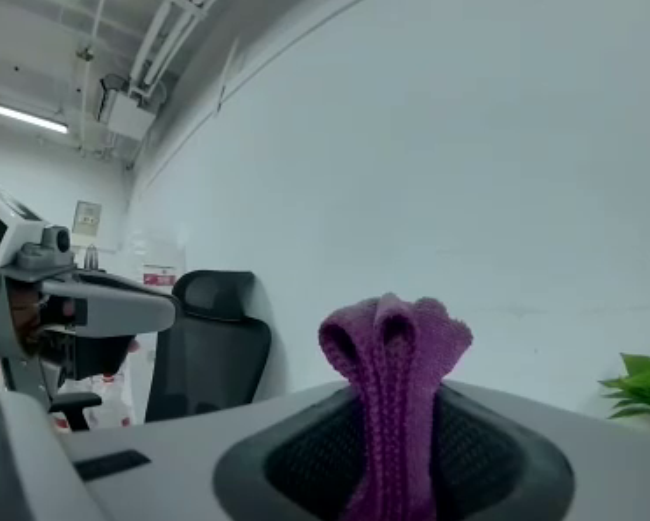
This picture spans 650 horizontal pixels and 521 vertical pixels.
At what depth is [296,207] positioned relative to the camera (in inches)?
30.98

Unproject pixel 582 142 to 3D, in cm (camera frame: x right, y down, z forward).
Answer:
(41.3, -19.9, 27.7)

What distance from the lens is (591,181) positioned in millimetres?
268

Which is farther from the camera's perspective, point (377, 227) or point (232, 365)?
point (232, 365)

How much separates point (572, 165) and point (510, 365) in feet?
1.170

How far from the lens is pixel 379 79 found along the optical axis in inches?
24.58

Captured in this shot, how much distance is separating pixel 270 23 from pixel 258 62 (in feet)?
1.156

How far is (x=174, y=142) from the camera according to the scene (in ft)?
7.220

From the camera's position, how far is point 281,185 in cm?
86.5

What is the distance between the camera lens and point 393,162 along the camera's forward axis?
1.834 feet

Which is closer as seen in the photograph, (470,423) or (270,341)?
(470,423)

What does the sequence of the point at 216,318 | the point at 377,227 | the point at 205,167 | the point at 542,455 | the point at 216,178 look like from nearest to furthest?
1. the point at 542,455
2. the point at 377,227
3. the point at 216,318
4. the point at 216,178
5. the point at 205,167

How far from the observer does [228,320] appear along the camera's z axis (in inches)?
33.59

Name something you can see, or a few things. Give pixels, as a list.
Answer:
- folded purple cloth [389,360]

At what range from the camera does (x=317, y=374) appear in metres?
0.663

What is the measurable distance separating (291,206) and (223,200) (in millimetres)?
526

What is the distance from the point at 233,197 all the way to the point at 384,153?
2.421ft

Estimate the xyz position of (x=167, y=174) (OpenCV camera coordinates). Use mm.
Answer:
(-1374, -696, 2181)
